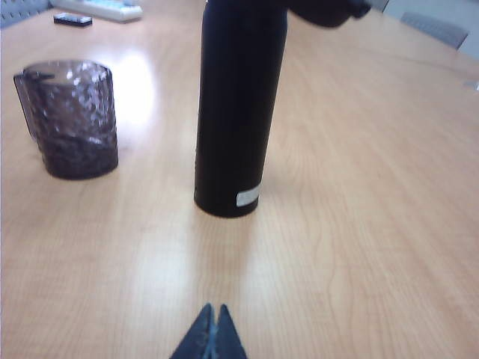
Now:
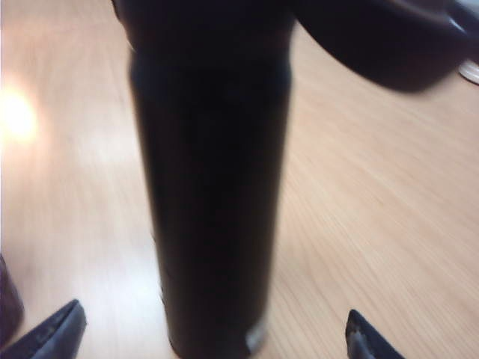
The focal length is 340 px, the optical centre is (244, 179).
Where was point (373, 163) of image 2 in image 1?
[390, 154]
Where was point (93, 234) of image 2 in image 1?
[167, 142]
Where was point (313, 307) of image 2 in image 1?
[292, 209]
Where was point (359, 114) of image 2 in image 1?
[400, 124]
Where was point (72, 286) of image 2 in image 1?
[148, 160]
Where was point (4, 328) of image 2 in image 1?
[105, 161]
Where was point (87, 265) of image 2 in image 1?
[159, 154]
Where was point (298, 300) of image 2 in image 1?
[283, 203]
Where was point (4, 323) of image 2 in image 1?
[107, 158]
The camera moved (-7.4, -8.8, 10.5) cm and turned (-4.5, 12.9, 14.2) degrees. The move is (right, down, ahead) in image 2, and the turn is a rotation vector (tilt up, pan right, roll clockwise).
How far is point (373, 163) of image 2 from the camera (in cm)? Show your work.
In image 1: (390, 154)
Lens distortion: small
Without the rotation = (390, 154) rotated by (4.5, -12.9, -14.2) degrees = (295, 105)
Parallax in x = 295 - 373 = -78 px
Pixels from centre = 295 - 244 = 51 px
Depth = (focal length * move right - pixels from centre * move ahead) / parallax = (340 * (-7.4) - 51 * 10.5) / (-78) = (-2516 - 535.5) / (-78) = -3051.5 / (-78) = 39.1 cm
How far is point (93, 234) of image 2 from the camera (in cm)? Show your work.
In image 1: (167, 142)
Lens distortion: small
Without the rotation = (167, 142) rotated by (4.5, -12.9, -14.2) degrees = (69, 143)
Parallax in y = 143 - 234 = -91 px
Pixels from centre = 143 - 179 = -36 px
Depth = (focal length * move down - pixels from centre * move ahead) / parallax = (340 * (-8.8) - (-36) * 10.5) / (-91) = (-2992 - (-378)) / (-91) = -2614 / (-91) = 28.7 cm
